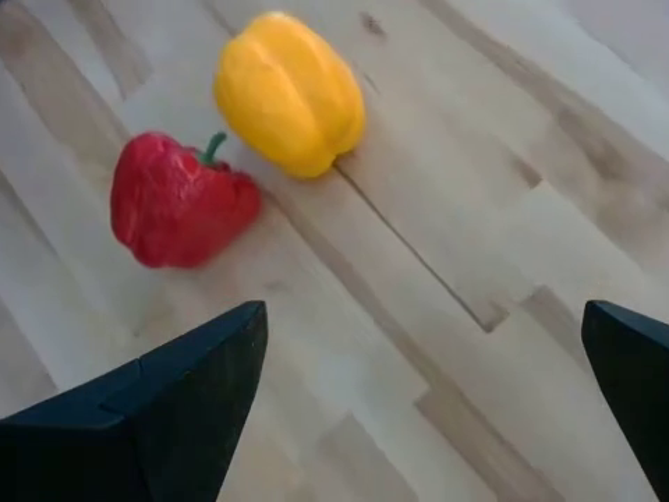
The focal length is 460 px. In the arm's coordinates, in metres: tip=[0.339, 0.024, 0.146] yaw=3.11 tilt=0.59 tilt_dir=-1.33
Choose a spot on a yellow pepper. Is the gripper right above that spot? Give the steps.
Yellow pepper: pixel (286, 88)
Going straight down, the gripper lands at: (460, 340)
Offset right in the picture ≈ -0.080 m
Offset up in the picture ≈ 0.123 m
Picture right, in the arm's axes = (cos(yaw), sin(yaw)) = (cos(3.11), sin(3.11)) = (-1.000, 0.032)
Picture up, in the arm's axes = (-sin(yaw), cos(yaw)) = (-0.032, -1.000)
Move = offset right × picture right + offset up × picture up = -0.080 × (-1.000, 0.032) + 0.123 × (-0.032, -1.000) = (0.076, -0.126) m
Goal = tip + move = (0.339, 0.024) + (0.076, -0.126) = (0.415, -0.102) m
Length of the move = √(0.076² + (-0.126)²) = 0.147 m
Lined up (within 0.02 m)? 0.147 ≥ 0.02, so no
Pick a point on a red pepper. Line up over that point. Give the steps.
Red pepper: pixel (183, 201)
Going straight down, the gripper lands at: (460, 340)
Offset right in the picture ≈ -0.137 m
Offset up in the picture ≈ 0.070 m
Picture right, in the arm's axes = (cos(yaw), sin(yaw)) = (cos(3.11), sin(3.11)) = (-1.000, 0.032)
Picture up, in the arm's axes = (-sin(yaw), cos(yaw)) = (-0.032, -1.000)
Move = offset right × picture right + offset up × picture up = -0.137 × (-1.000, 0.032) + 0.070 × (-0.032, -1.000) = (0.135, -0.074) m
Goal = tip + move = (0.339, 0.024) + (0.135, -0.074) = (0.474, -0.050) m
Length of the move = √(0.135² + (-0.074)²) = 0.154 m
Lined up to begin with (within 0.02 m)? 0.154 ≥ 0.02, so no
